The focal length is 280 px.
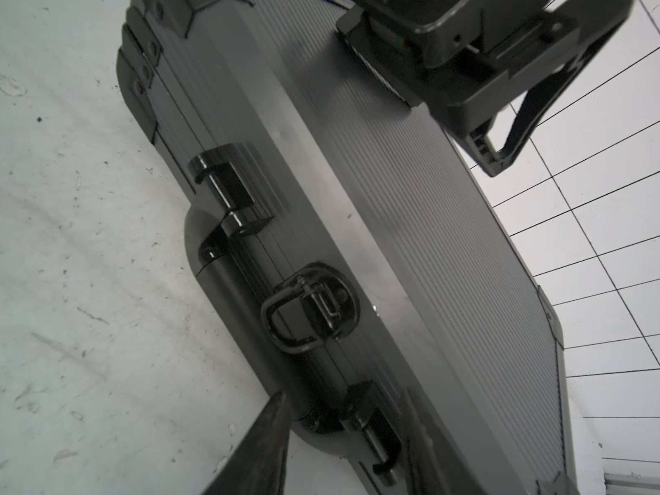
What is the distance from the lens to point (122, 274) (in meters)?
0.143

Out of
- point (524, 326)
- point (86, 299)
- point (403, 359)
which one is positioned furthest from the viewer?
point (524, 326)

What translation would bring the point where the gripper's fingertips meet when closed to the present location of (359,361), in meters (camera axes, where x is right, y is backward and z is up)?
(0.002, -0.024, 0.006)

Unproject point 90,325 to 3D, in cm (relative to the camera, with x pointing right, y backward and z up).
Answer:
(-10.5, -12.9, -3.2)

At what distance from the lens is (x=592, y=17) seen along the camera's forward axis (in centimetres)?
9.6

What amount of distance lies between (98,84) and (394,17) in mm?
177

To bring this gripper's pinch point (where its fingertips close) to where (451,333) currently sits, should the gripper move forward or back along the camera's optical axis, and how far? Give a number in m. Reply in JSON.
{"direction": "forward", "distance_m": 0.025}

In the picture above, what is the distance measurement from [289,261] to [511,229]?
0.487 m

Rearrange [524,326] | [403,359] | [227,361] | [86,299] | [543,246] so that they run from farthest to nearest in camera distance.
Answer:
[543,246], [524,326], [227,361], [86,299], [403,359]

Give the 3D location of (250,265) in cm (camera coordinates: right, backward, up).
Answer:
(-4.0, -14.3, -0.9)

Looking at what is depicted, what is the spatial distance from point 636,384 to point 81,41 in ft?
2.511

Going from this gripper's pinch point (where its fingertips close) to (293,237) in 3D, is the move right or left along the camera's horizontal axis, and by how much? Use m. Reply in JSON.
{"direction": "left", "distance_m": 0.026}

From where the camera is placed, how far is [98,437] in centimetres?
11.7

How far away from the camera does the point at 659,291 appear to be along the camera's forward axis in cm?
38.2

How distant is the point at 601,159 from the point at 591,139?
32 millimetres

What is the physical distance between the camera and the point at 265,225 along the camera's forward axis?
0.129m

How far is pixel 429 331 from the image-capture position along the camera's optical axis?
10.5 cm

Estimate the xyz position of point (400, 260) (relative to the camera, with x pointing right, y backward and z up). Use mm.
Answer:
(30, -115, -5)

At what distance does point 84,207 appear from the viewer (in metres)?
0.145

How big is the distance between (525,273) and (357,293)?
0.682ft

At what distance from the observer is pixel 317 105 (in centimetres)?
12.3

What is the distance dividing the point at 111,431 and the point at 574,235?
0.581 metres

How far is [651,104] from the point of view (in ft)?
1.134

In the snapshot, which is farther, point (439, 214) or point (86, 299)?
point (439, 214)

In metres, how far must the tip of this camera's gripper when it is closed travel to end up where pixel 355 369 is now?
0.027

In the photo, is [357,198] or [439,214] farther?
[439,214]

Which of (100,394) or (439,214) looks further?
(439,214)
